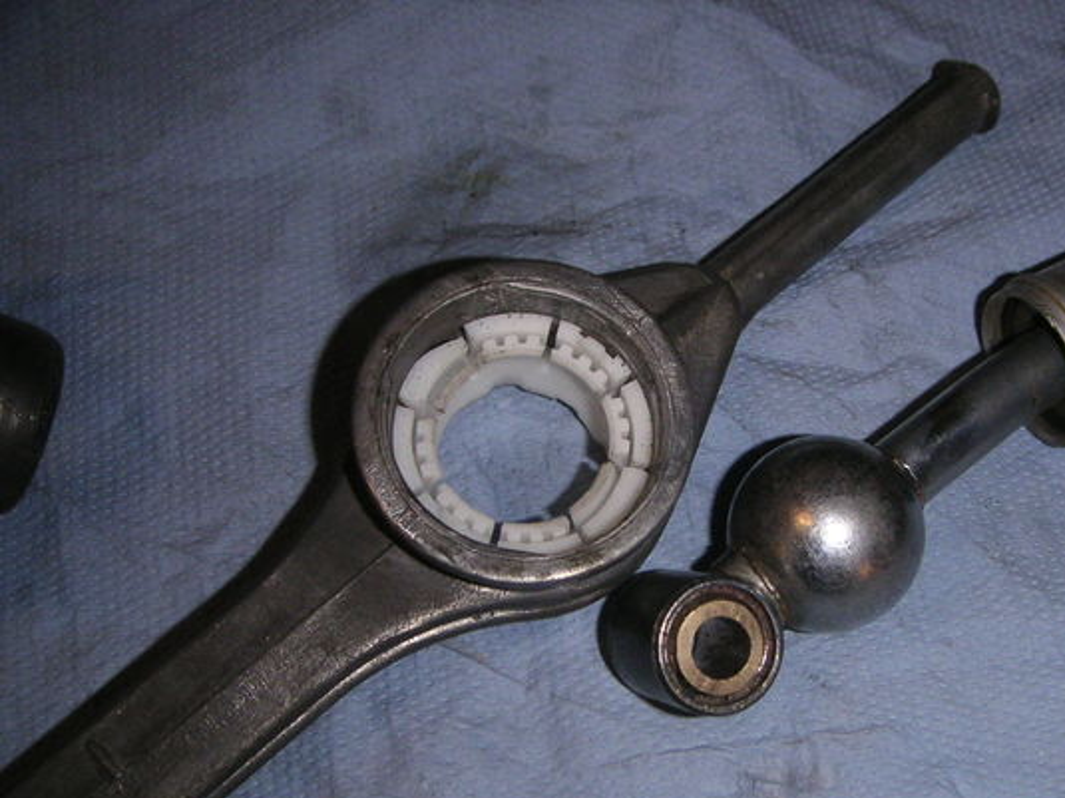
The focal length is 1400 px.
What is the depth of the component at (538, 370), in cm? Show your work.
Edges: (391, 432), (654, 432)
Real size ≈ 4.2 cm
Apparent size = 654 - 391 = 263 px
Depth = focal length · real size / apparent size = 1400 · 4.2 / 263 = 22.4 cm
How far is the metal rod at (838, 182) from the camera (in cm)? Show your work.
Edges: (728, 290), (989, 74)
Real size ≈ 6.0 cm
Apparent size = √((989 - 728)² + (290 - 74)²) = 339 px
Depth = focal length · real size / apparent size = 1400 · 6.0 / 339 = 24.8 cm
